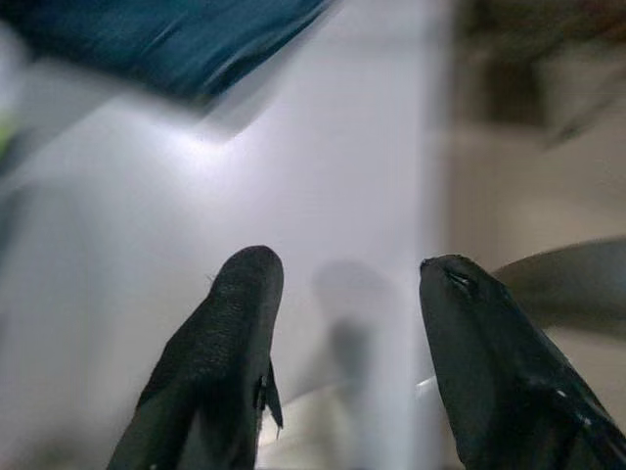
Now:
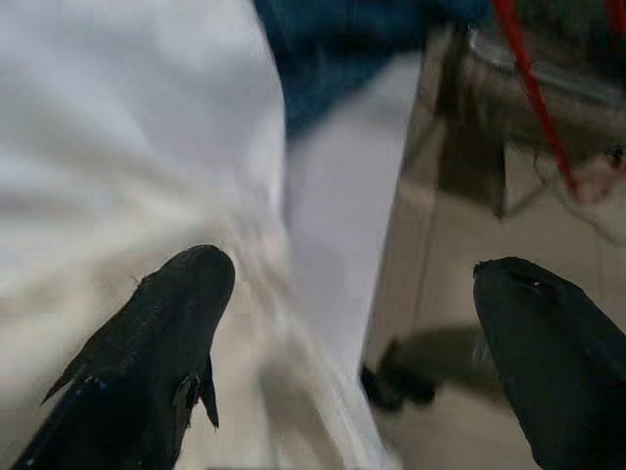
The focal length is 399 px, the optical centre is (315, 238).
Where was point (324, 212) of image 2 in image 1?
[341, 119]
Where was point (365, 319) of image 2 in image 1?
[420, 241]
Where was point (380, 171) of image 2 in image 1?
[407, 59]
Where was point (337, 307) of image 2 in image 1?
[379, 231]
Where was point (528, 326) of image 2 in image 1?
on the gripper
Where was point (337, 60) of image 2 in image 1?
out of view
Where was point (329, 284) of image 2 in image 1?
[362, 204]
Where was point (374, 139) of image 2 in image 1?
[391, 24]
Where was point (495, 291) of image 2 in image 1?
on the gripper
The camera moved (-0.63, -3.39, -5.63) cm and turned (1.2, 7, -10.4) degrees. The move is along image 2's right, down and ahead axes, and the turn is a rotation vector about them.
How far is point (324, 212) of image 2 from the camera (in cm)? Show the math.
Same point in image 1: (341, 119)
Lens distortion: small
Without the rotation = (341, 119) rotated by (-1.2, -7, 10.4) degrees = (313, 131)
Disparity in y = 131 − 212 = -81 px
Pixels from centre = 131 − 238 = -107 px
Depth = (focal length × move down − pixels from centre × move ahead) / disparity = (399 × (-3.39) − (-107) × (-5.63)) / (-81) = (-1352.61 − 602.41) / (-81) = -1955.02 / (-81) = 24.1 cm
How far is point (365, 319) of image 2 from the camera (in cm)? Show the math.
Same point in image 1: (420, 241)
Lens distortion: small
Without the rotation = (420, 241) rotated by (-1.2, -7, 10.4) degrees = (367, 263)
Disparity in y = 263 − 319 = -56 px
Pixels from centre = 263 − 238 = 25 px
Depth = (focal length × move down − pixels from centre × move ahead) / disparity = (399 × (-3.39) − 25 × (-5.63)) / (-56) = (-1352.61 − (-140.75)) / (-56) = -1211.86 / (-56) = 21.6 cm
